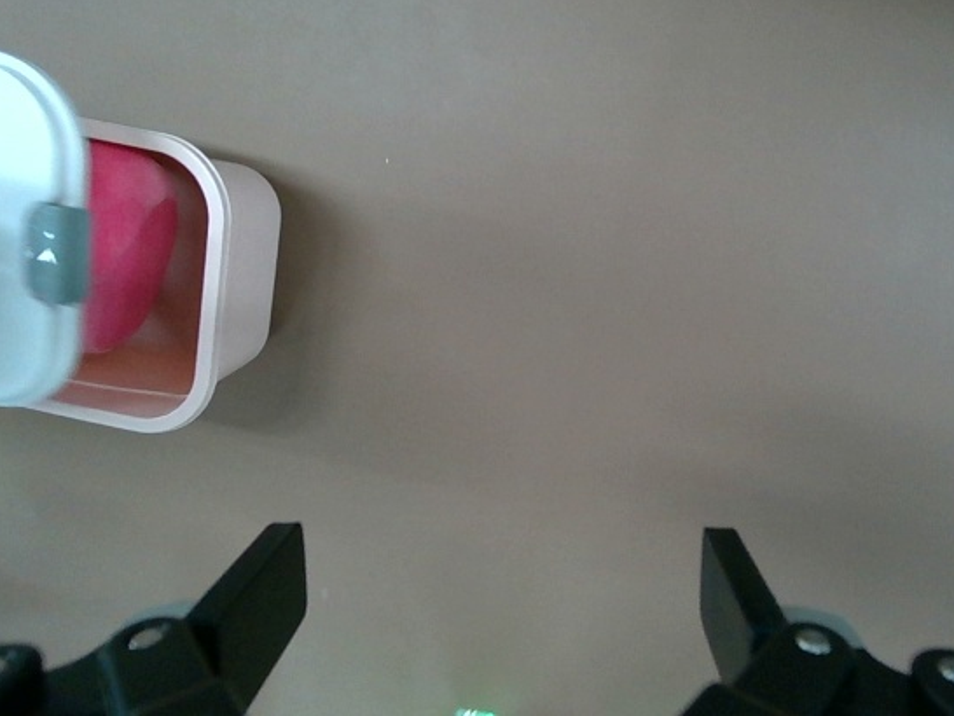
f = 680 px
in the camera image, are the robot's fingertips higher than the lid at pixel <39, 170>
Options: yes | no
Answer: no
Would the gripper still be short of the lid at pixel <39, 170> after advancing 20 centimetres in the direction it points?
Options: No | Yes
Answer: Yes
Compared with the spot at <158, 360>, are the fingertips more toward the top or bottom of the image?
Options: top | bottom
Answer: bottom
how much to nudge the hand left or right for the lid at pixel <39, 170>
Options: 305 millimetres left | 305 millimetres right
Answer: 305 millimetres left
